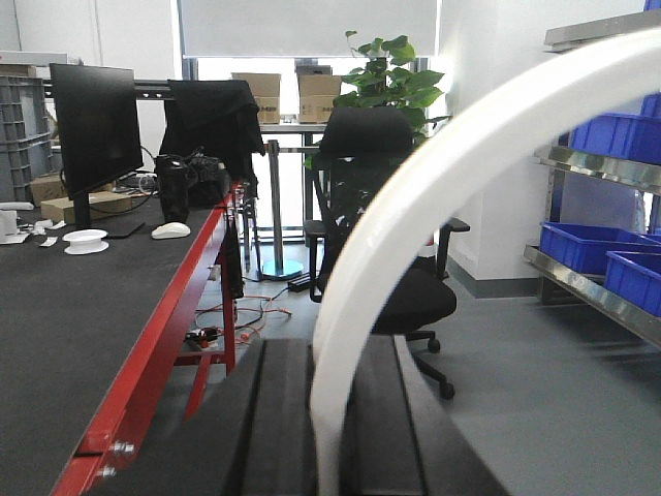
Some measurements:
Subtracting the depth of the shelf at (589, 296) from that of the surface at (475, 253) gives 0.59 metres.
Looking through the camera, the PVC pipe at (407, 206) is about 0.08 metres away.
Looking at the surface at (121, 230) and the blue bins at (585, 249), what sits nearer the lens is the surface at (121, 230).
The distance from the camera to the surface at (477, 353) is 2.23 metres.
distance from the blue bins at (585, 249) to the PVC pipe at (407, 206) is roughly 2.40 metres
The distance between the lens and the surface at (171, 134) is 2.10 metres.
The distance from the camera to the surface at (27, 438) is 0.61 metres.
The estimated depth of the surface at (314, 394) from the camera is 0.09 metres.
